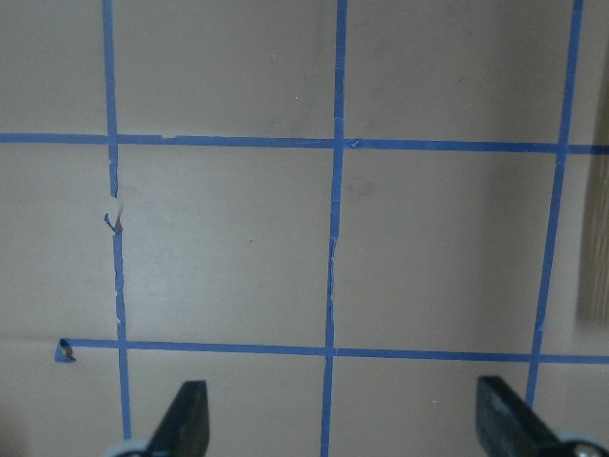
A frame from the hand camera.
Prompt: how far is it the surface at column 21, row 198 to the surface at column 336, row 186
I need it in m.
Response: Between the surface at column 21, row 198 and the surface at column 336, row 186, the distance is 0.354 m.

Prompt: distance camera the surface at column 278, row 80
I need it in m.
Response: The camera's distance to the surface at column 278, row 80 comes out to 0.465 m.

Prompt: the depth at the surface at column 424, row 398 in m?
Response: The range from the camera to the surface at column 424, row 398 is 0.527 m.

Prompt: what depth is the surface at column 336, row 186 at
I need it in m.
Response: Relative to the camera, the surface at column 336, row 186 sits at a depth of 0.484 m.

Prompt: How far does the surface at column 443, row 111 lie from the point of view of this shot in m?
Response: The distance between the lens and the surface at column 443, row 111 is 0.466 m.

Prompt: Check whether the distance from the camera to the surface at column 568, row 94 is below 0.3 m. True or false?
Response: false

